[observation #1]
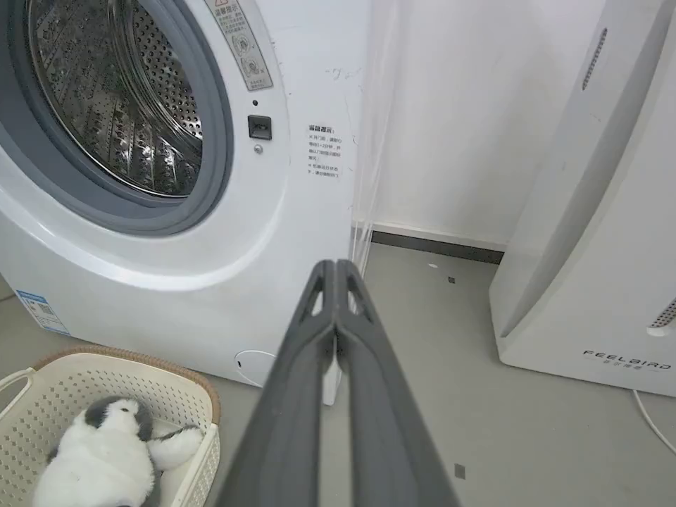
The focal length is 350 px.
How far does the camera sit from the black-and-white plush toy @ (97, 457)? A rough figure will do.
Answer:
Around 16 inches
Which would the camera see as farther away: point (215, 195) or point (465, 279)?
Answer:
Point (465, 279)
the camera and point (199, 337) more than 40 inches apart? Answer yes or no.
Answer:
No
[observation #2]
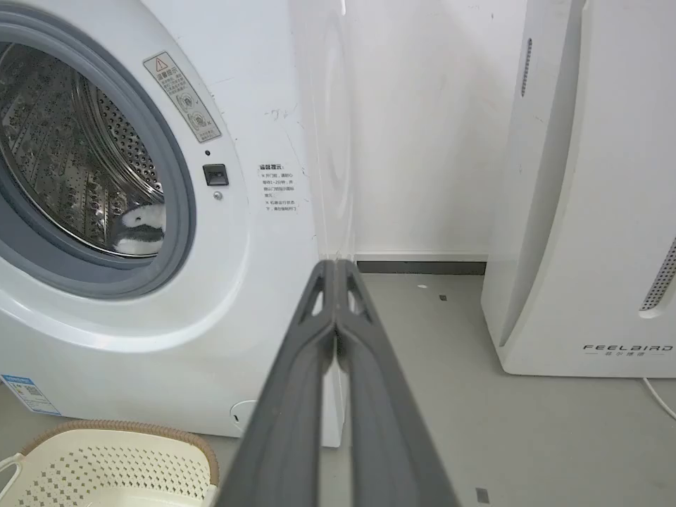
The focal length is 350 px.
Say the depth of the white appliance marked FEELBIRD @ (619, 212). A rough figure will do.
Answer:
Around 18 inches
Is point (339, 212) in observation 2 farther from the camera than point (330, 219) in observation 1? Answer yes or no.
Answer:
Yes
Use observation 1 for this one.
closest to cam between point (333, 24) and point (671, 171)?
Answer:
Point (333, 24)
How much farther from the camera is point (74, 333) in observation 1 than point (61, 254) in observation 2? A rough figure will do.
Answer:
6 inches
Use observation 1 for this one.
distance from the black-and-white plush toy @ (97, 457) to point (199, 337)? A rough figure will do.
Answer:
Around 8 inches
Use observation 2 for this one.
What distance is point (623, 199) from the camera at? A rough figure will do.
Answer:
Around 17 inches
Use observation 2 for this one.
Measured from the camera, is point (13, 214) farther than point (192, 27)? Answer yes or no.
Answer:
Yes
